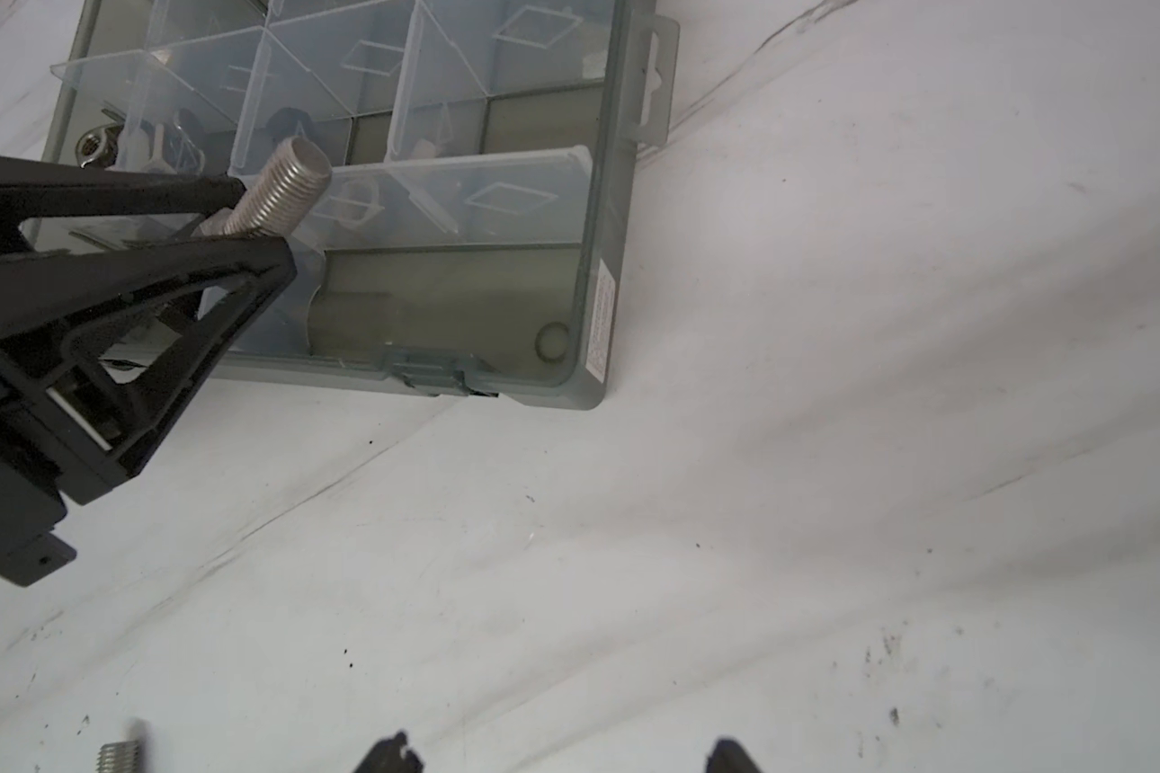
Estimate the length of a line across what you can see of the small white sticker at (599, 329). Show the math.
Physical size: about 3.3 cm
Opposite edges: (593, 375), (607, 268)
Apparent size = sqrt((607 - 593)^2 + (375 - 268)^2) = 108 px
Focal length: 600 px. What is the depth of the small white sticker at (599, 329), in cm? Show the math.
Distance = focal length * physical size / apparent size = 600 * 3.3 / 108 = 18.3 cm
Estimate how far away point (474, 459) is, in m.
0.240
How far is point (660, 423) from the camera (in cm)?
21.5
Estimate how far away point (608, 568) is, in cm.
21.3
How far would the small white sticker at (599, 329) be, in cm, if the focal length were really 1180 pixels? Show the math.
Distance = focal length * physical size / apparent size = 1180 * 3.3 / 108 = 36.1 cm
